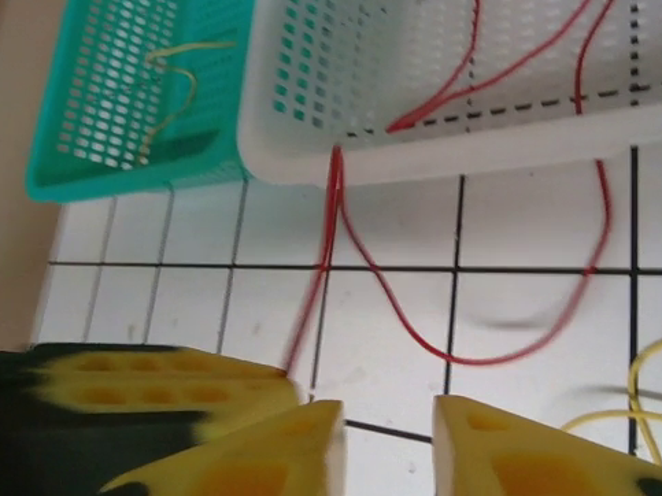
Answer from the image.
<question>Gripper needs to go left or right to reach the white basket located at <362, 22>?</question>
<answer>Left</answer>
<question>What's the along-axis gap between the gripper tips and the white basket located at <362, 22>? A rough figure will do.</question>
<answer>About 33 centimeters</answer>
